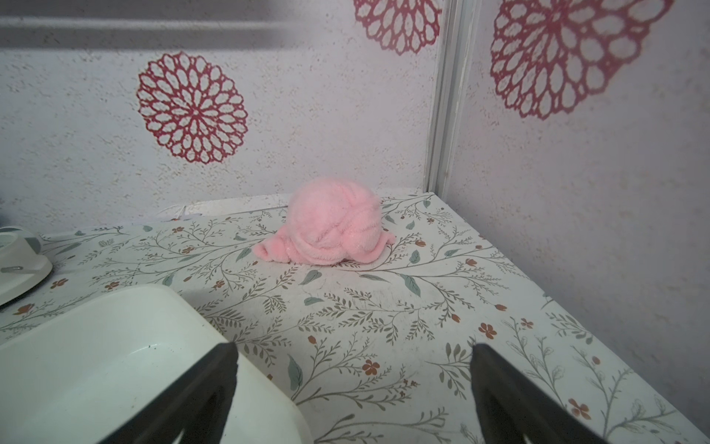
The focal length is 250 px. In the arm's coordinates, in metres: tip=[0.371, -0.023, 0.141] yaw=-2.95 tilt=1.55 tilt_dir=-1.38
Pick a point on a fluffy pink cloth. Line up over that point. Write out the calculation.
Fluffy pink cloth: pixel (331, 231)
Where the gripper would land: below the picture
Offset right in the picture ≈ -0.028 m
Offset up in the picture ≈ 0.197 m
Picture right, in the arm's axes = (cos(yaw), sin(yaw)) = (cos(-2.95), sin(-2.95)) = (-0.982, -0.190)
Picture up, in the arm's axes = (-sin(yaw), cos(yaw)) = (0.190, -0.982)
Move = offset right × picture right + offset up × picture up = -0.028 × (-0.982, -0.190) + 0.197 × (0.190, -0.982) = (0.065, -0.188) m
New position = tip + move = (0.371, -0.023) + (0.065, -0.188) = (0.436, -0.211) m
Distance to move = √(0.065² + (-0.188)²) = 0.199 m
Lined up before the move (within 0.02 m)? 0.199 ≥ 0.02, so no
